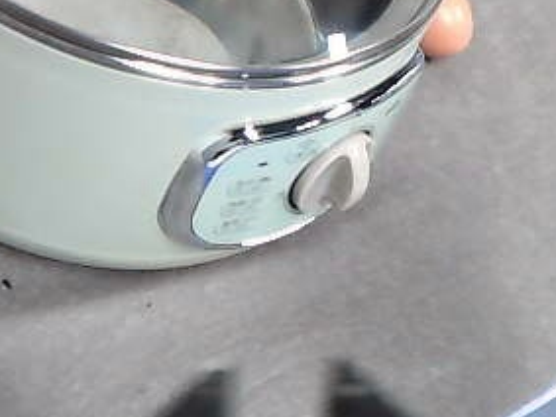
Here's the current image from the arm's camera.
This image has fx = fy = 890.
Prompt: Is the knob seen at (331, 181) narrow enough for the robot's fingers, which open to 1.9 cm? Answer yes or no.
Response: No

Prompt: Is the knob sitting left or right of the small brown-orange egg in the photo?
Response: Left

Prompt: The small brown-orange egg doesn't move, so does the knob have to travel farther from the camera or closer to the camera to get to it?
Response: Farther

Prompt: To land on the small brown-orange egg, should the knob move up or down on screen?
Response: Up

